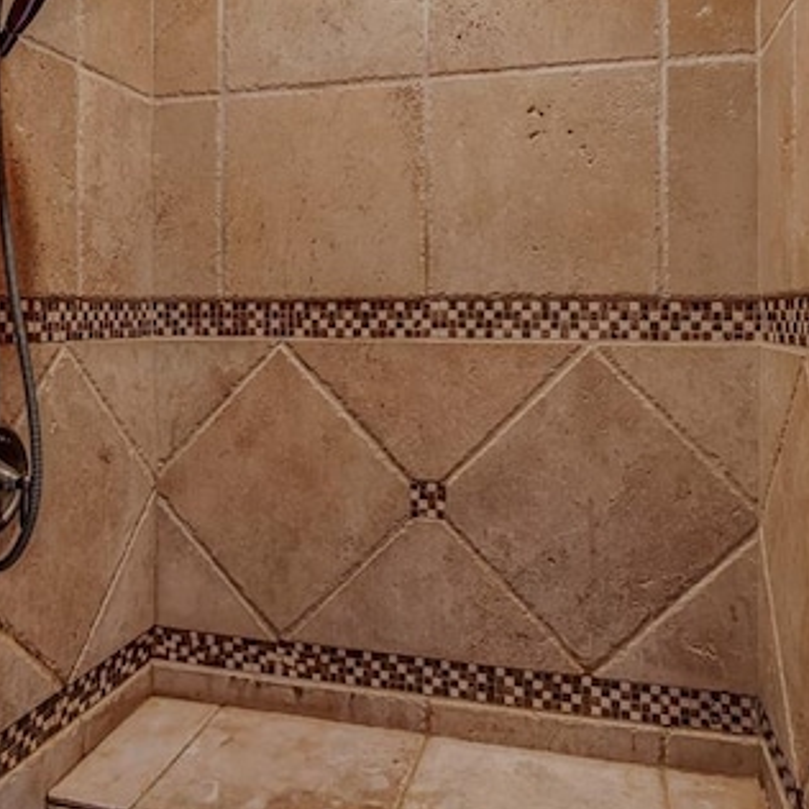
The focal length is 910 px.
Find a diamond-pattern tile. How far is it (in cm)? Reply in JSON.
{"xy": [595, 510], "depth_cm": 127.8}
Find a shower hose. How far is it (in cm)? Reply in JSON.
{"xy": [11, 282], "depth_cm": 106.1}
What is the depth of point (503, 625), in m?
1.312
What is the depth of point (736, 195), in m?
1.230
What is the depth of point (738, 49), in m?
1.226
